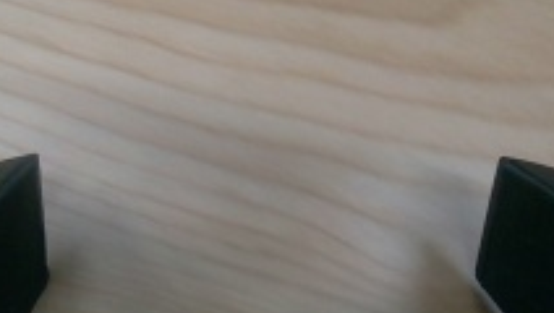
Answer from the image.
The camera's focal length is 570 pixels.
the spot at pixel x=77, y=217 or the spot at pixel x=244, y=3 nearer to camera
the spot at pixel x=77, y=217

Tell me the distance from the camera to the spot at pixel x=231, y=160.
about 11.7 centimetres

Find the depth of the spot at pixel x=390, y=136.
about 12.5 centimetres

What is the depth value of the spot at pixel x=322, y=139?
about 12.3 centimetres

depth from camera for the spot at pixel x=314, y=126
about 12.4 centimetres

